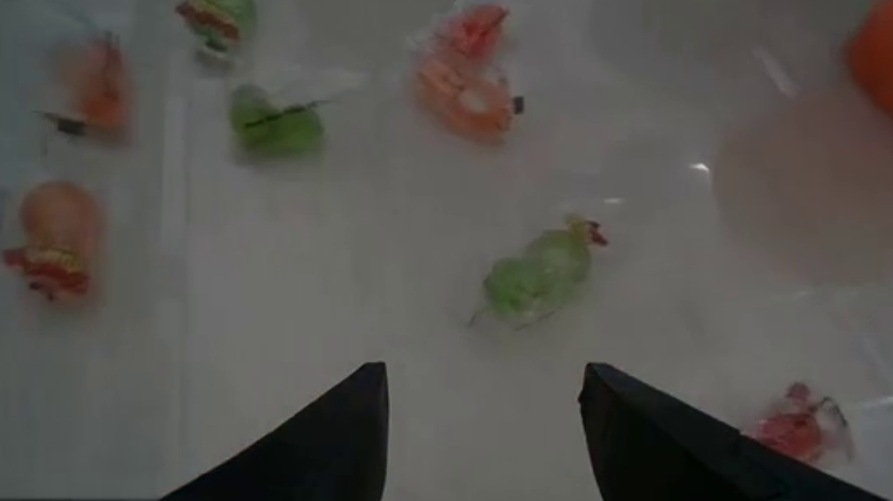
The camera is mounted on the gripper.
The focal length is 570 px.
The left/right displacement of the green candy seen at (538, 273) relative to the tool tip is 2.7 cm to the right.
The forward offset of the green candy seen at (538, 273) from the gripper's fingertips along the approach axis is 10.6 cm.
